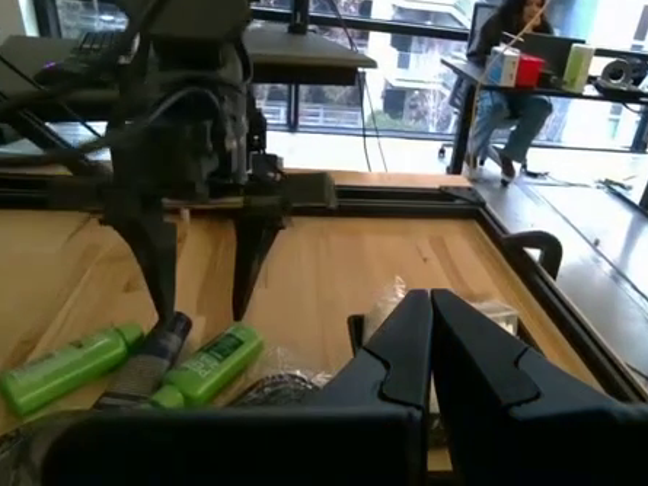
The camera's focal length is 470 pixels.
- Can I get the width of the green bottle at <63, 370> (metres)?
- 0.033 m
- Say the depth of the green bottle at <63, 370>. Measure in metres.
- 0.352 m
